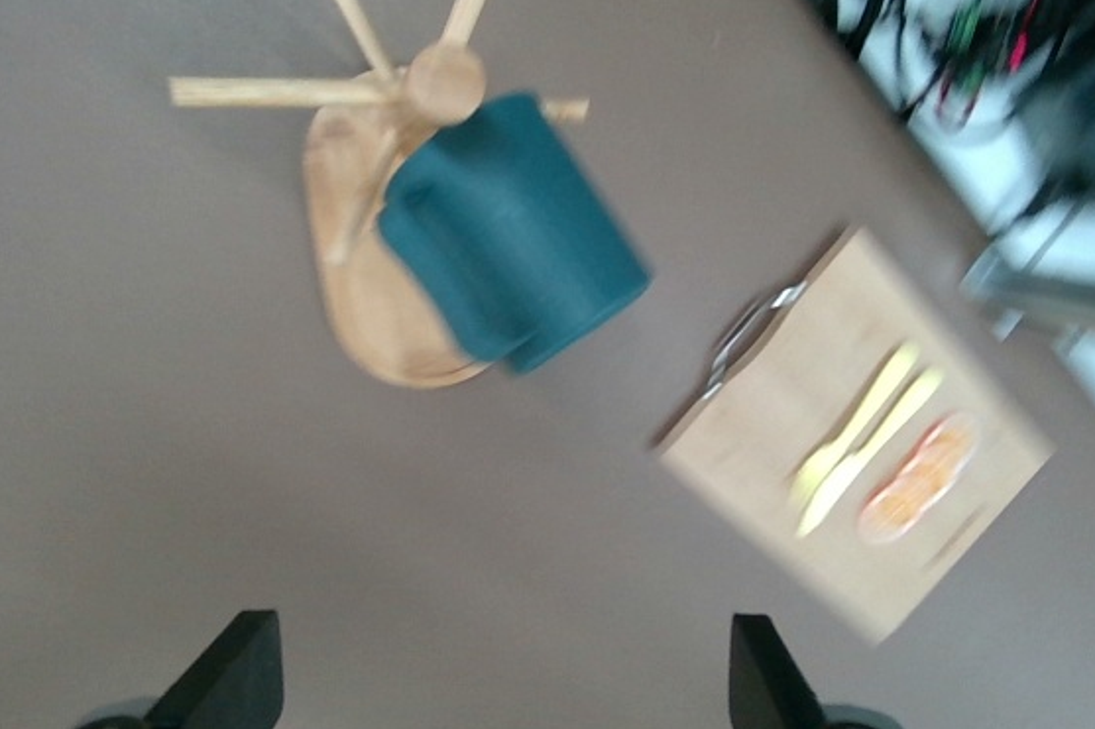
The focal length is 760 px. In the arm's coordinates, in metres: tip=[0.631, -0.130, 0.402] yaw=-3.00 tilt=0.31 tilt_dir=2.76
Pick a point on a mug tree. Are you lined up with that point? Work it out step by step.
Mug tree: at (382, 295)
Where the gripper would land: (387, 331)
Gap right in the picture: about -0.001 m
Gap up in the picture: about 0.025 m
Picture right, in the arm's axes = (cos(yaw), sin(yaw)) = (cos(-3.00), sin(-3.00)) = (-0.990, -0.141)
Picture up, in the arm's axes = (-sin(yaw), cos(yaw)) = (0.141, -0.990)
Move = gap right * picture right + gap up * picture up = -0.001 * (-0.990, -0.141) + 0.025 * (0.141, -0.990) = (0.005, -0.025) m
New position = tip + move = (0.631, -0.130) + (0.005, -0.025) = (0.636, -0.155) m
Distance to move = sqrt(0.005^2 + (-0.025)^2) = 0.025 m
Lined up (within 0.02 m)? 0.025 >= 0.02, so no
